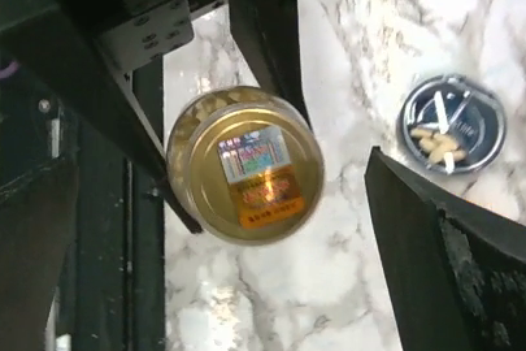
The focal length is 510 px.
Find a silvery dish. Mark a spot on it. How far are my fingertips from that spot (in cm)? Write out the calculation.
Where the fingertips would meet: pixel (220, 169), depth ≈ 14.9 cm
Silvery dish: pixel (451, 122), depth ≈ 38.1 cm
Ahead = object depth − fingertip depth = 38.1 − 14.9 = 23.2 cm
Right of the fingertips ≈ 16.3 cm
Down from the fingertips ≈ -0.4 cm
Total distance = √(ahead² + right² + down²) = √(23.2² + 16.3² + (-0.4)²) = 28.4 cm
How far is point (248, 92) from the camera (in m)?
0.177
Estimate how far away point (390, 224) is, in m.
0.127
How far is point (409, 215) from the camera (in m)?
0.112
